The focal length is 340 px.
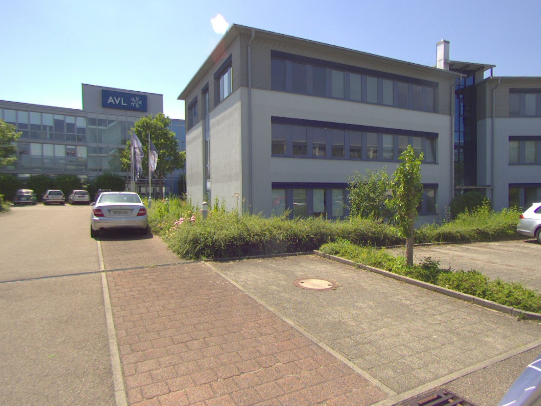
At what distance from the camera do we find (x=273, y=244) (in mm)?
8160

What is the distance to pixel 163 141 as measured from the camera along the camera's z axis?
37955mm

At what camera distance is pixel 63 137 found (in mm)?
41757

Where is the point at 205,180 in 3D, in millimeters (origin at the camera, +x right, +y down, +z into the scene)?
(-4489, -1517, 23021)

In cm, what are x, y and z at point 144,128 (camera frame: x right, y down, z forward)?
(-1453, -834, 3869)

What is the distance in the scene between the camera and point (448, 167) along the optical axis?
2229cm

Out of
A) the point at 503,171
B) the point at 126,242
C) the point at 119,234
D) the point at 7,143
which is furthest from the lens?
the point at 7,143

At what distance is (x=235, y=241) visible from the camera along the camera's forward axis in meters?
7.55

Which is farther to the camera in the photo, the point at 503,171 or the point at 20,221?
the point at 503,171

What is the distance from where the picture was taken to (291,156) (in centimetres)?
1720

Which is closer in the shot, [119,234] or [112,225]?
[112,225]

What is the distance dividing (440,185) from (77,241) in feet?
68.1

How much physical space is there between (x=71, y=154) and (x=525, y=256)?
46.6 metres

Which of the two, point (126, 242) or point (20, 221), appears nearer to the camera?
point (126, 242)

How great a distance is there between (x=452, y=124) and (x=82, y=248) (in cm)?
2264

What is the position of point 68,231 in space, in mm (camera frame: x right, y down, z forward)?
(-7233, 1001, 12019)

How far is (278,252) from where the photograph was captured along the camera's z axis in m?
7.89

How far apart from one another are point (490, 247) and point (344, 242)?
522 cm

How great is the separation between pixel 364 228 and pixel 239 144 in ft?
28.1

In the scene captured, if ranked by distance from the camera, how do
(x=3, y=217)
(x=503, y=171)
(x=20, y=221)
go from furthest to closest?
(x=503, y=171)
(x=3, y=217)
(x=20, y=221)

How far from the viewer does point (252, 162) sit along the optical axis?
16.2 meters

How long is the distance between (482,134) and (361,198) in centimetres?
1709

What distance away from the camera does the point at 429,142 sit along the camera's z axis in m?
22.0
